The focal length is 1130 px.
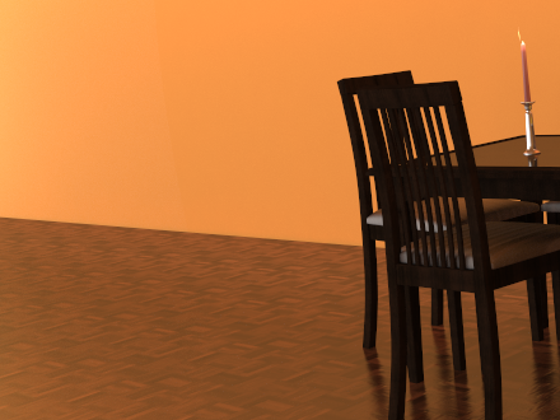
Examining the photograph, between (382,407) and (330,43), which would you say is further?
(330,43)

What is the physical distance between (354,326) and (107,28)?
3.12 metres

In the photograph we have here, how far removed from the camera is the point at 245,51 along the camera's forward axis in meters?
5.37

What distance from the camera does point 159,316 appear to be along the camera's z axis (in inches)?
161

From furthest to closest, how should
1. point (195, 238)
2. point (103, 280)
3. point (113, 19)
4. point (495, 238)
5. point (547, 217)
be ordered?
point (113, 19) > point (195, 238) > point (103, 280) > point (547, 217) > point (495, 238)

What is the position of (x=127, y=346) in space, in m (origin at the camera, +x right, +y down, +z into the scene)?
(-0.49, 0.44, 3.70)

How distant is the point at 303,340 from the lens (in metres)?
3.54

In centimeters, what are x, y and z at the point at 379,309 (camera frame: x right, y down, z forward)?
(34, 33, 382)

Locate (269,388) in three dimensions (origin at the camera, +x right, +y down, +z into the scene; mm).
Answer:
(-28, 479, 3080)

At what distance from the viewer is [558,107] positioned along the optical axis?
4.14 m

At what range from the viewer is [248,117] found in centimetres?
544

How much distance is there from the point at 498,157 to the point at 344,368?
2.50 feet

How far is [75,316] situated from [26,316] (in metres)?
0.22

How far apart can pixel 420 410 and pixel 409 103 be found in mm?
780

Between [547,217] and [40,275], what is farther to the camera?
[40,275]

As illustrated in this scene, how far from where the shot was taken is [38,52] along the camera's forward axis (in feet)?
22.1

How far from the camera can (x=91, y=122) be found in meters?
6.45

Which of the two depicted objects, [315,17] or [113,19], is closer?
[315,17]

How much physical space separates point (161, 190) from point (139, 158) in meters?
0.24

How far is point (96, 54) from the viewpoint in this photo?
20.7 feet

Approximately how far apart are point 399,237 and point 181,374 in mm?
943

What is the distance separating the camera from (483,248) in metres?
2.47

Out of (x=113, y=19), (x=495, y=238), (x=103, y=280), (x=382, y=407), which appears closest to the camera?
(x=495, y=238)
